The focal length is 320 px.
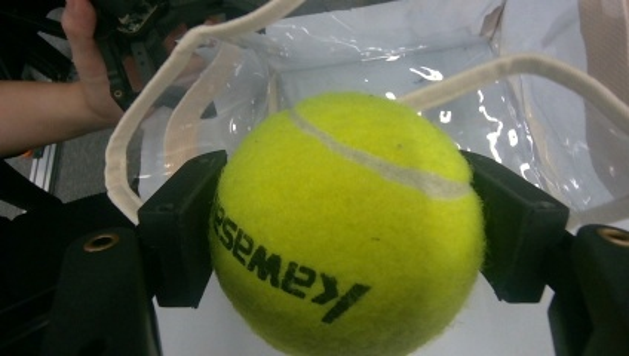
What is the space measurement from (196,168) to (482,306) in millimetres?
265

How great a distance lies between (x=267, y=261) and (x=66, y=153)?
59.37 inches

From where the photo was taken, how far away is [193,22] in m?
0.283

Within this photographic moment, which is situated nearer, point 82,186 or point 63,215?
point 63,215

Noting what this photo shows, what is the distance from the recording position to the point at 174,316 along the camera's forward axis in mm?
289

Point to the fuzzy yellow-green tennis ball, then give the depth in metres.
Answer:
(344, 223), 0.067 metres

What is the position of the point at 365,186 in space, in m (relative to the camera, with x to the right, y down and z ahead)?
(0.011, 0.002, 0.069)

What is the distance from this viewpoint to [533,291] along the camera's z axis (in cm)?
7.7

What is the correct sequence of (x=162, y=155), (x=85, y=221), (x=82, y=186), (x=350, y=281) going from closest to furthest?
(x=350, y=281) < (x=162, y=155) < (x=85, y=221) < (x=82, y=186)

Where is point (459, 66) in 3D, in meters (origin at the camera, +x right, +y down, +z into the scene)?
(0.151, -0.116, 0.333)

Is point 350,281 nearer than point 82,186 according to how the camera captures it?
Yes

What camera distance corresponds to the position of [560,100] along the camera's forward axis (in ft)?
0.972

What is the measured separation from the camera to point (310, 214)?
68 mm

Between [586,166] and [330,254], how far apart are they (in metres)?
0.322

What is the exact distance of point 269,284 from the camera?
69 mm

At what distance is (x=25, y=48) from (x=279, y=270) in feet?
4.932

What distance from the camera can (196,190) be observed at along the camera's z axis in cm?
7.9

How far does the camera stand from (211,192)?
0.087 m
